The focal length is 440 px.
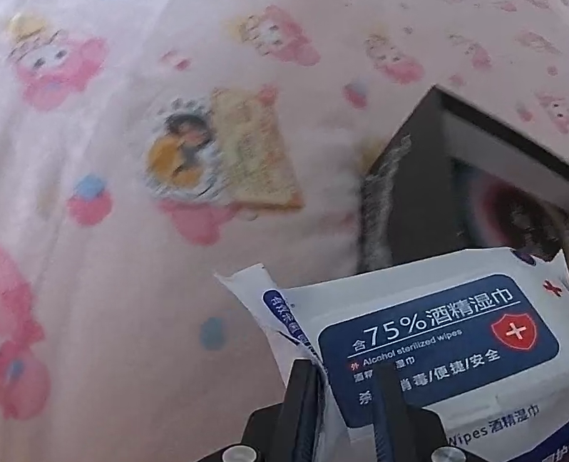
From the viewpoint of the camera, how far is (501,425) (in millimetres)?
107

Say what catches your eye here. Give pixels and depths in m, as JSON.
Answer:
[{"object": "blue label", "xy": [446, 353], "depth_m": 0.123}, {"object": "pink cartoon-print bedsheet", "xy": [25, 83], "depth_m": 0.254}]

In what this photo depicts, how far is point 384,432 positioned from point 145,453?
0.15m

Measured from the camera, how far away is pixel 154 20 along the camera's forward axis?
0.34m

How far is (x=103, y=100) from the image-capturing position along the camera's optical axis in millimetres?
277

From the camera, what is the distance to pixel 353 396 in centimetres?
11.8

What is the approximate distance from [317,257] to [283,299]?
0.485 feet

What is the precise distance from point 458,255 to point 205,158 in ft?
0.62

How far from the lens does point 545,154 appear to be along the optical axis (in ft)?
1.07

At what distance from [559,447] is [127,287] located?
21.2 centimetres

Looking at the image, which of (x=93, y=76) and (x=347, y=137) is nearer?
(x=93, y=76)

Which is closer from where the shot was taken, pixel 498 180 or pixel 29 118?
pixel 29 118

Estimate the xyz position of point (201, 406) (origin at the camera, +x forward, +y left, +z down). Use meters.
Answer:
(0.210, 0.045, 0.088)

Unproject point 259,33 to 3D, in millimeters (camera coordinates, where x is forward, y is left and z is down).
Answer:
(384, 28, -185)

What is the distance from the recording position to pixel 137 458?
0.18 meters

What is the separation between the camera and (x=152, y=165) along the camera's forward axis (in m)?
0.27

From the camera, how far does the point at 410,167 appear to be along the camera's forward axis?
0.955 feet

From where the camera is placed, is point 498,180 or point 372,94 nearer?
point 498,180
